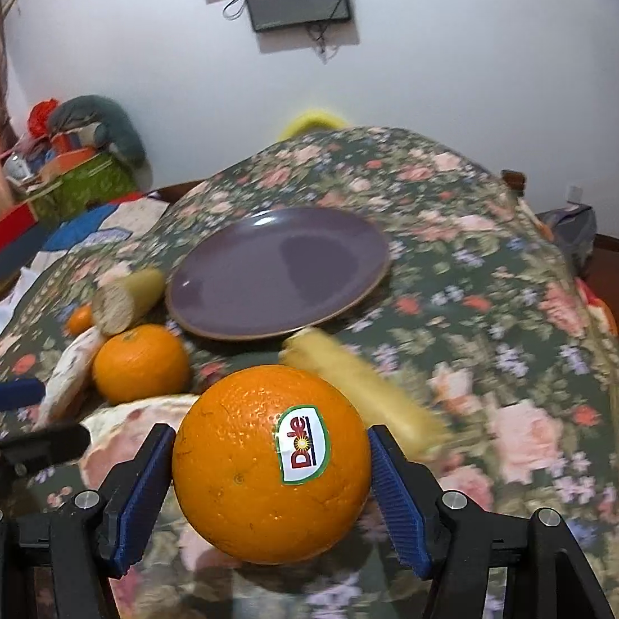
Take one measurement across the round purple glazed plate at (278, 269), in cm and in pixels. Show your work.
Physical size ≈ 19.5 cm
Edge pixels: (166, 304), (388, 240)
Size in pixels = √((388 - 166)² + (304 - 240)²) = 231 px
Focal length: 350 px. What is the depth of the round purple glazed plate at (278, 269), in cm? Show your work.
Depth = focal length × physical size / size in pixels = 350 × 19.5 / 231 = 29.5 cm
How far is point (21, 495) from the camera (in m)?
0.170
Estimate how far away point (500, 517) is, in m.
0.064
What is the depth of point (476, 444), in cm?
16.1
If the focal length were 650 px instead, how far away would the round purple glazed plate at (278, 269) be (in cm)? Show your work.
Depth = focal length × physical size / size in pixels = 650 × 19.5 / 231 = 54.9 cm
